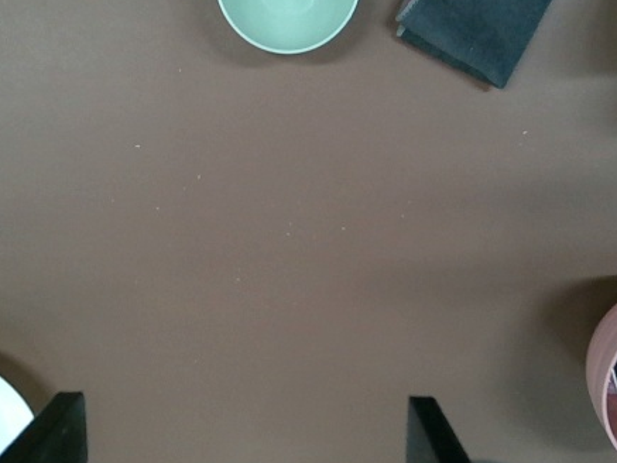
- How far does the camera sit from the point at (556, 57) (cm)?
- 51.1 cm
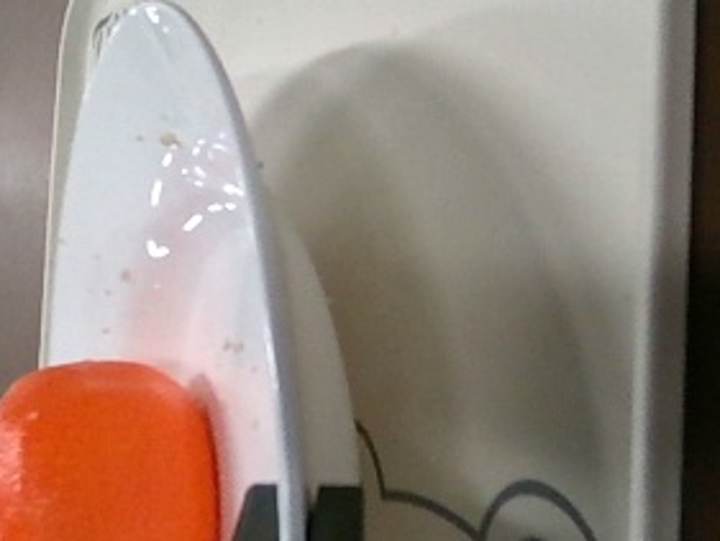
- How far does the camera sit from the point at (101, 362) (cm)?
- 25.3 cm
